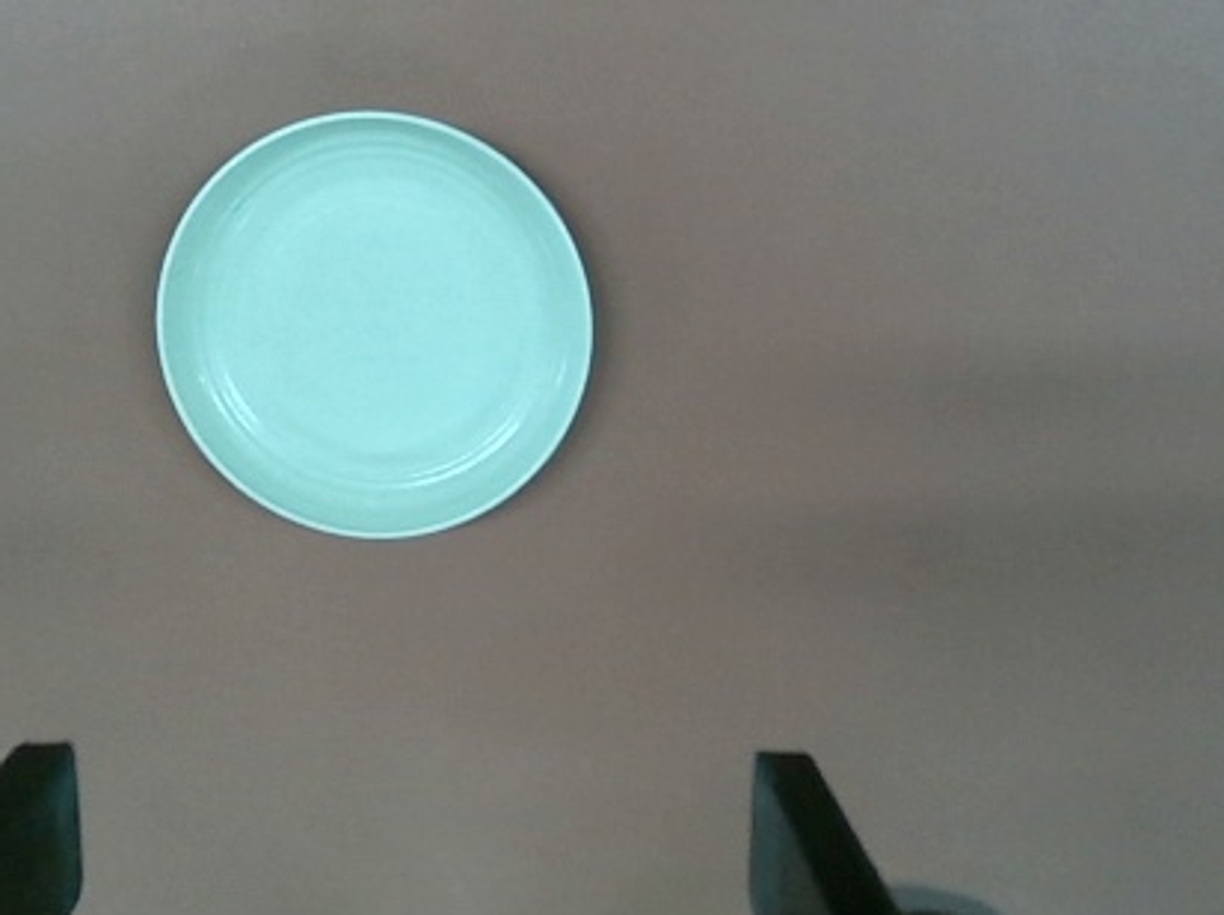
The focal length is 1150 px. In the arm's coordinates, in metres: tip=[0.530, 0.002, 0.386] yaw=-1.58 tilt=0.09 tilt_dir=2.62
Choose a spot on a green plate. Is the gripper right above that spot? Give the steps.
Green plate: at (371, 288)
Where the gripper would land: (507, 328)
Gap right in the picture ≈ -0.063 m
Gap up in the picture ≈ 0.019 m
Picture right, in the arm's axes = (cos(yaw), sin(yaw)) = (cos(-1.58), sin(-1.58)) = (-0.009, -1.000)
Picture up, in the arm's axes = (-sin(yaw), cos(yaw)) = (1.000, -0.009)
Move = gap right · picture right + gap up · picture up = -0.063 · (-0.009, -1.000) + 0.019 · (1.000, -0.009) = (0.020, 0.063) m
New position = tip + move = (0.530, 0.002) + (0.020, 0.063) = (0.550, 0.065) m
Distance to move = √(0.020² + 0.063²) = 0.066 m
Lined up (within 0.02 m)? 0.066 ≥ 0.02, so no
